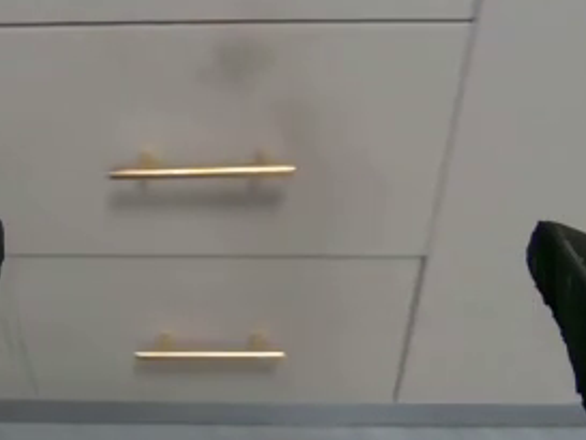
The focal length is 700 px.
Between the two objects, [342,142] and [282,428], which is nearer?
[342,142]

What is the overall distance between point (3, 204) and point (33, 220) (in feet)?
0.111

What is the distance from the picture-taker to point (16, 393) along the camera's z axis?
81.8 centimetres

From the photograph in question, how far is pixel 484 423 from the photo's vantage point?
885 mm

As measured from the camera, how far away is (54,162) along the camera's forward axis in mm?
640

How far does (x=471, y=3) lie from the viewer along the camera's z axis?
1.889 ft

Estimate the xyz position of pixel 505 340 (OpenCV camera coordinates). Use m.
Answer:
(0.239, 0.138, 0.823)

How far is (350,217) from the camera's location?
0.712 meters

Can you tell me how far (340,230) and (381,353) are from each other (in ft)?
0.578

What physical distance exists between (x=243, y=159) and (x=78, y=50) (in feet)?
0.573

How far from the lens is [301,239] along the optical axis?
0.727m

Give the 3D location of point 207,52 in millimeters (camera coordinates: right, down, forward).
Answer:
(-72, -137, 582)

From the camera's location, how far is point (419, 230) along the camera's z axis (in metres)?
0.729

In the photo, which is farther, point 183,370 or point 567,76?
point 183,370

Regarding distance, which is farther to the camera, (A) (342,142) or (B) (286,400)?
(B) (286,400)

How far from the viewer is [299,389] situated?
2.805 ft

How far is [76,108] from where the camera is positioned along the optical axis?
60.5cm

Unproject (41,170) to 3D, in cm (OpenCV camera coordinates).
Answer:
(-23.7, -4.6, 64.4)

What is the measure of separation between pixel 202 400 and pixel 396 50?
0.484m

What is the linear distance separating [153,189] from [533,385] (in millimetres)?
530

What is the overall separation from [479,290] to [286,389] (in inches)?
10.06
